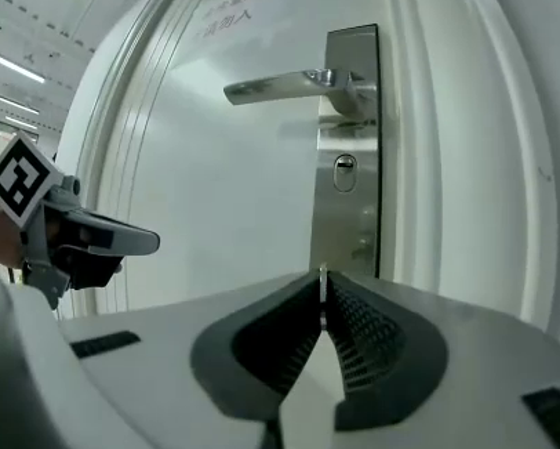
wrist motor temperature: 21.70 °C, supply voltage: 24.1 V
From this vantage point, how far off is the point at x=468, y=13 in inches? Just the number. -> 3.2
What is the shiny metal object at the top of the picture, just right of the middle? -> A door handle
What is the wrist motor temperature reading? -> 21.70 °C
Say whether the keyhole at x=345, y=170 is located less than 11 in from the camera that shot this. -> Yes
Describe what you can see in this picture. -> A gripper with dark textured fingers points toward a closed white door with a silver lever handle and lock plate, while another device with a black-and-white square marker is on the left.
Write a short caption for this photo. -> Gripper facing a closed white door
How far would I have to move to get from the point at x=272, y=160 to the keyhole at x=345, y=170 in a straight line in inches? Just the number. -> 3.8
